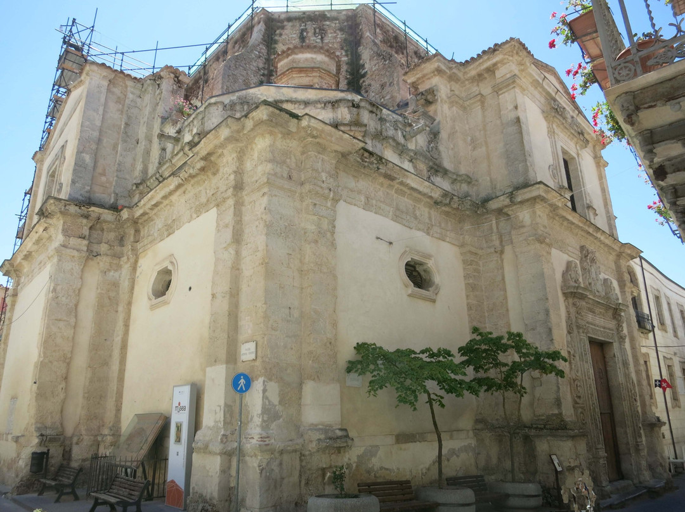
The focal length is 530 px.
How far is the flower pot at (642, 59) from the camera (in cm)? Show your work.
Opposite edges: (619, 53), (659, 52)
Physical span ≈ 31.5 cm
Apparent span = √((659 - 619)² + (53 - 52)²) = 40 px
Distance = focal length · physical span / apparent span = 530 · 31.5 / 40 = 417.4 cm
